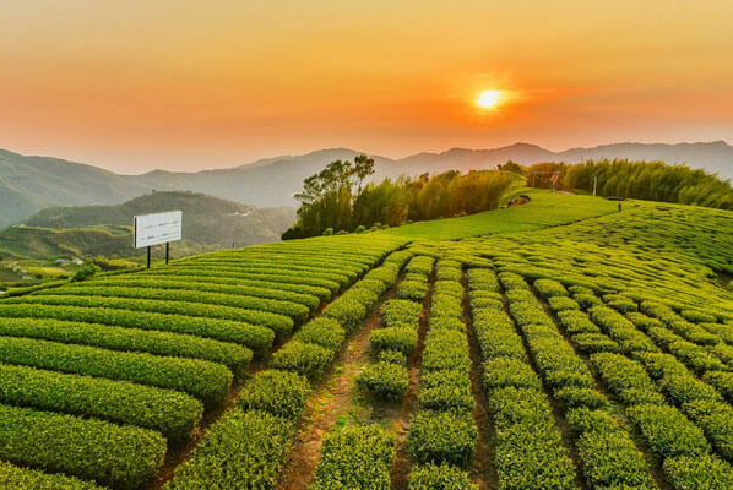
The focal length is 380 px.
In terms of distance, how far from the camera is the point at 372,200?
152 feet

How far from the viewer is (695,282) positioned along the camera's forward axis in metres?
16.9

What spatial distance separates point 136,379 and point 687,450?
8931 mm

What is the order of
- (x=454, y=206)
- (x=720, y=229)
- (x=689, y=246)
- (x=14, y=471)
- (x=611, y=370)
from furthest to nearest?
(x=454, y=206)
(x=720, y=229)
(x=689, y=246)
(x=611, y=370)
(x=14, y=471)

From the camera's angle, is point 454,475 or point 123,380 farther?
point 123,380

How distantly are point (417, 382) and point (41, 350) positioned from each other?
289 inches

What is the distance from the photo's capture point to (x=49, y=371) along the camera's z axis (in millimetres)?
7025

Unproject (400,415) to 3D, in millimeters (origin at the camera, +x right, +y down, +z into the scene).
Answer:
(618, 3067, 6915)

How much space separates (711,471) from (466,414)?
3.36m

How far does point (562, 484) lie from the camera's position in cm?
494

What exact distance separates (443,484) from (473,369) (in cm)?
387

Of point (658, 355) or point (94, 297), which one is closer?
point (658, 355)

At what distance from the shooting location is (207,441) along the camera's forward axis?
562 centimetres

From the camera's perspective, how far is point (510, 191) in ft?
169

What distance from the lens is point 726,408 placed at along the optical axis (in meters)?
6.55

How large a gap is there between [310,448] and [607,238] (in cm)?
2787

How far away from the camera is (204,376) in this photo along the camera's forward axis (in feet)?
22.6

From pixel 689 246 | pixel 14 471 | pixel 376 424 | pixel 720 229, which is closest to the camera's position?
pixel 14 471

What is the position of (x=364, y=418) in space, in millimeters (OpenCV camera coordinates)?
(-19, 3070, 6855)

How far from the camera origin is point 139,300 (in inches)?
421

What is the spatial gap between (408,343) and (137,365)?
5.34 m

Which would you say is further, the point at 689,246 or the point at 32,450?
the point at 689,246

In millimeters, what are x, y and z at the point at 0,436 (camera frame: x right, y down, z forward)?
(-4884, 2564, 5413)
